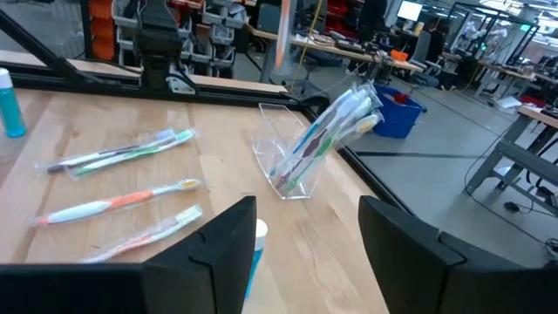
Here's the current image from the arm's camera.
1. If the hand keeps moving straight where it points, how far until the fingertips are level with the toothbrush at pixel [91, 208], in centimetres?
18.7cm
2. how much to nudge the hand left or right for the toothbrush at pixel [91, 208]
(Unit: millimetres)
229mm to the left
